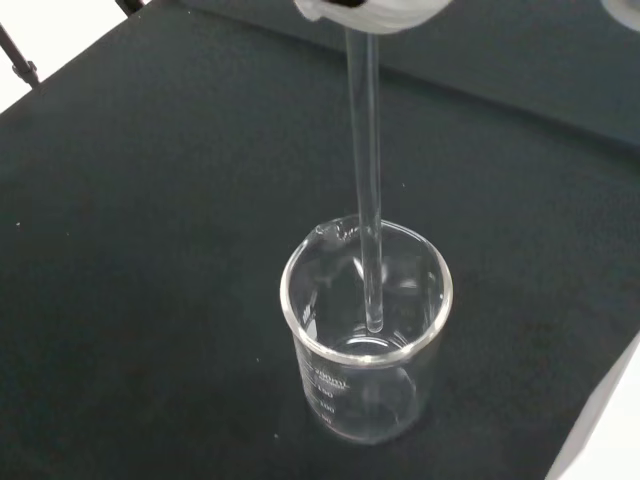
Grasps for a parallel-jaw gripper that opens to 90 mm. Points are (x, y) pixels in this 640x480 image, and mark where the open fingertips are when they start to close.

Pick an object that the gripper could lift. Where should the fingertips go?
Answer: [[263, 321], [471, 320]]

